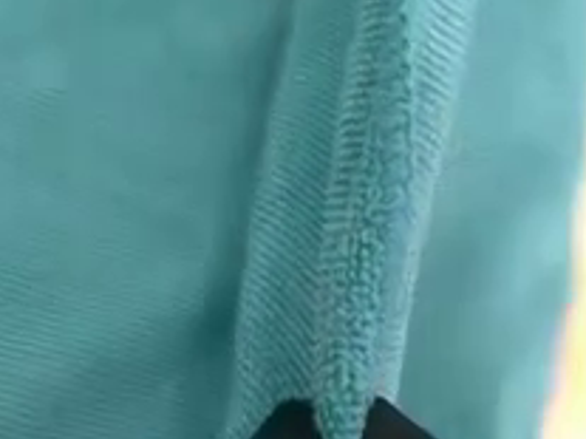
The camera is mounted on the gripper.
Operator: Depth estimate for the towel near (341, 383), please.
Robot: 10.2 cm
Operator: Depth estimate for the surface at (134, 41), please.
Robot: 15.2 cm
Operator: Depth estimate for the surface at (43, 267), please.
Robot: 13.7 cm
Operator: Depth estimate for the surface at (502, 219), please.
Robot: 18.2 cm
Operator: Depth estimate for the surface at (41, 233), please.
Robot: 13.8 cm
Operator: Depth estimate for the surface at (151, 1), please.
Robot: 15.5 cm
